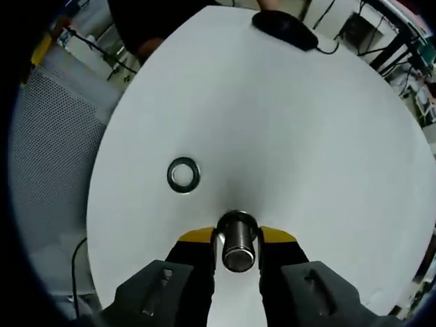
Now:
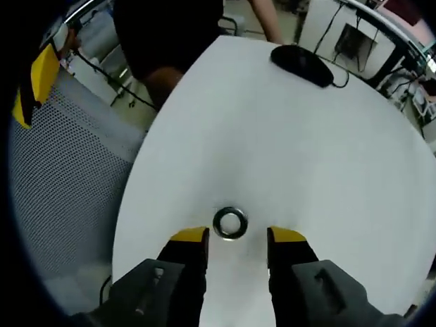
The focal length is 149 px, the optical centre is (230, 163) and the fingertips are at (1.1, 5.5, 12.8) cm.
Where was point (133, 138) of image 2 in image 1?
[110, 100]
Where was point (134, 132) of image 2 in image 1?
[112, 94]
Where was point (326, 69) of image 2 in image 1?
[310, 34]
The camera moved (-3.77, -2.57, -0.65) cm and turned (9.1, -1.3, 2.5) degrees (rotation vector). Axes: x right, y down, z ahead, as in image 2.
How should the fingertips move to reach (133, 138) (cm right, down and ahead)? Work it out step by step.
Same point in image 1: (110, 100)
Lens distortion: too large to triangulate
Depth ≈ 17.3 cm
Right of the camera ≈ -13.6 cm
Down from the camera ≈ -3.5 cm
Offset = (right, down, depth) - fingertips = (-13.6, -3.5, 17.3) - (1.1, 5.5, 12.8) = (-14.7, -9.0, 4.5) cm
Between the fingers? no
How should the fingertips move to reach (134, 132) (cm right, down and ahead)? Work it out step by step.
Same point in image 1: (112, 94)
Lens distortion: too large to triangulate
Depth ≈ 17.0 cm
Right of the camera ≈ -13.3 cm
Down from the camera ≈ -4.3 cm
Offset = (right, down, depth) - fingertips = (-13.3, -4.3, 17.0) - (1.1, 5.5, 12.8) = (-14.4, -9.8, 4.2) cm
Between the fingers? no
